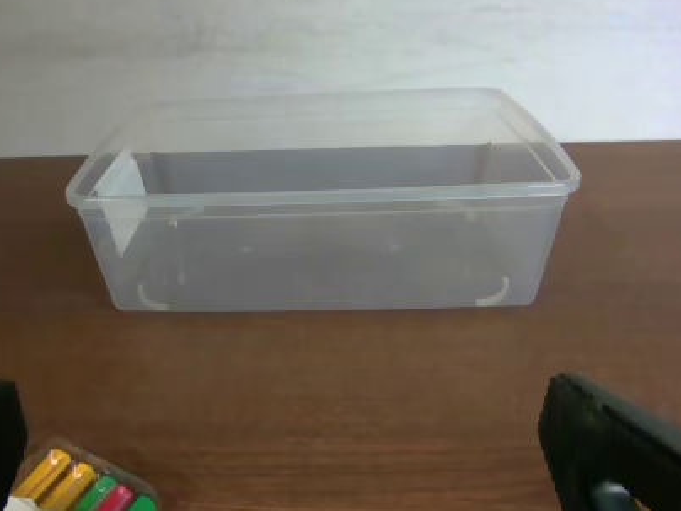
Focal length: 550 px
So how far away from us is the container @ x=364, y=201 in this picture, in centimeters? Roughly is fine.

Looks like 33 centimeters.

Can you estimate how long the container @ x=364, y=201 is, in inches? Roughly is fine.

It's about 12 inches long.

